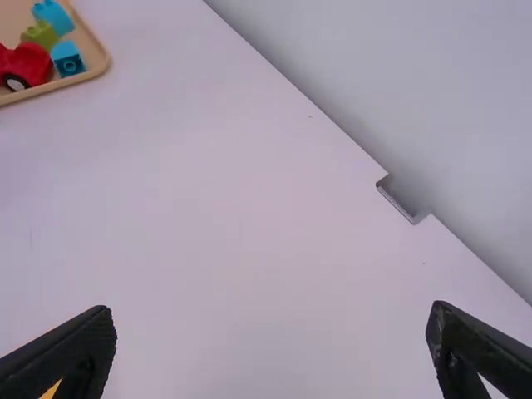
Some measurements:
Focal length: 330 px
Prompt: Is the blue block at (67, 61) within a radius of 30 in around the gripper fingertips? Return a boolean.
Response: true

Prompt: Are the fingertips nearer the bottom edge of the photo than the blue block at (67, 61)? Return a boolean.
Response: true

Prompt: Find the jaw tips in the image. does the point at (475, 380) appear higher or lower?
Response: lower

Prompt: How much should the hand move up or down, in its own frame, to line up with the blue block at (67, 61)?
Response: 2.3 in up

